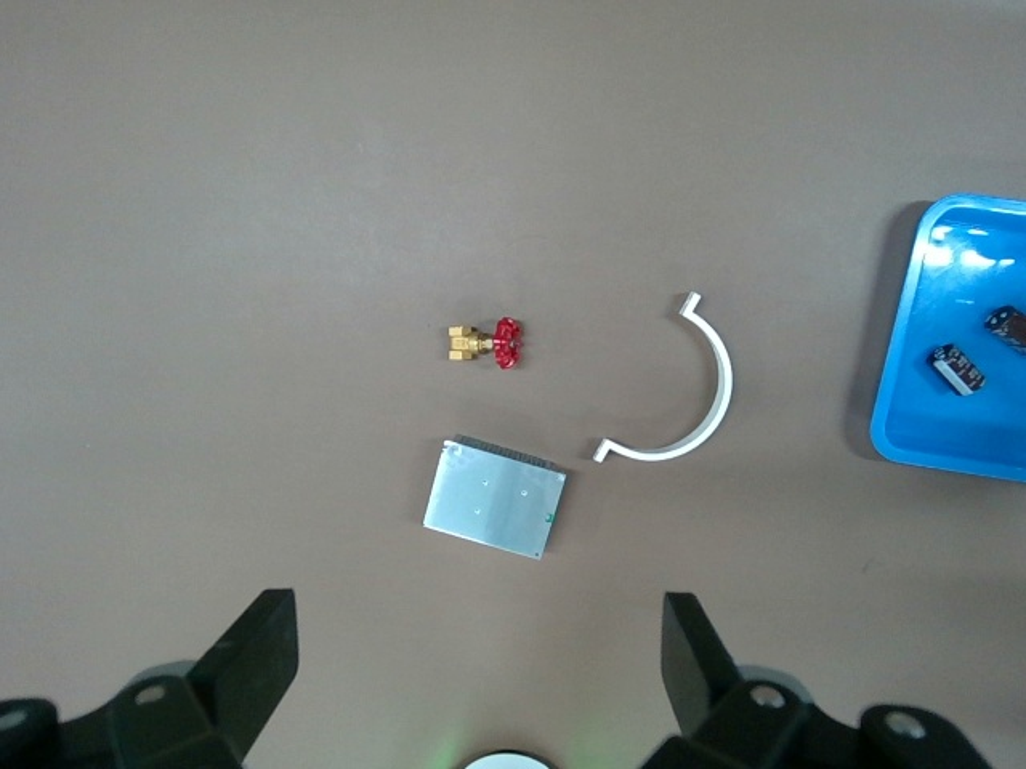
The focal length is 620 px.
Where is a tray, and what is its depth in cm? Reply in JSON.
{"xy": [967, 271], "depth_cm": 61.3}
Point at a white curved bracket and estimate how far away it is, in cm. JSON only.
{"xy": [725, 372], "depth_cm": 62.2}
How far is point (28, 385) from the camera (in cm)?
69.9
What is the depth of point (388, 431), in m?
0.68
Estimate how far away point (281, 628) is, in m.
0.14
